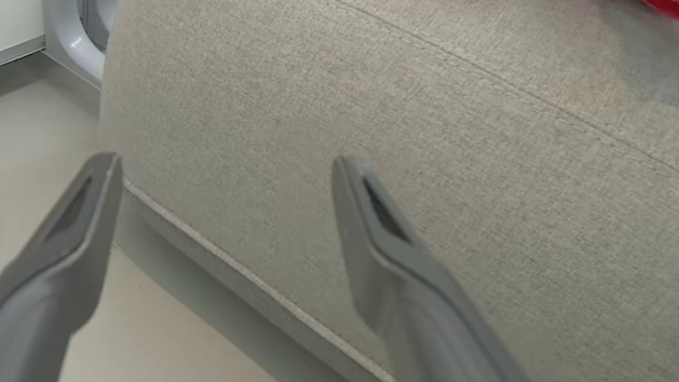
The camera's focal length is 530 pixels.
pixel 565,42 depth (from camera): 316 millimeters
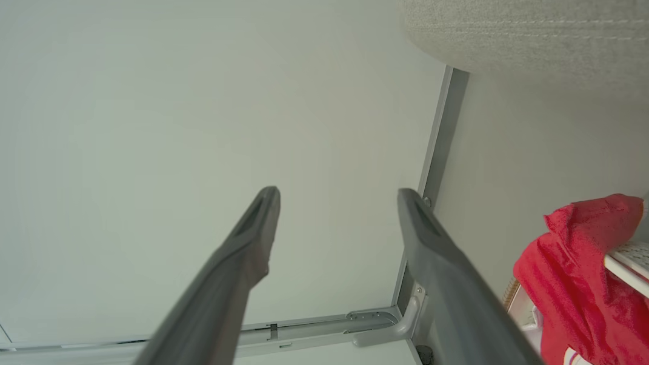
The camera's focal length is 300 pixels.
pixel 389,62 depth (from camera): 688 millimeters
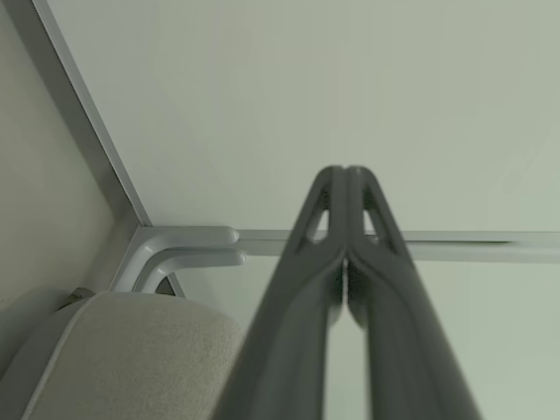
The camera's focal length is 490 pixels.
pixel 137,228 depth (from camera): 957 millimeters
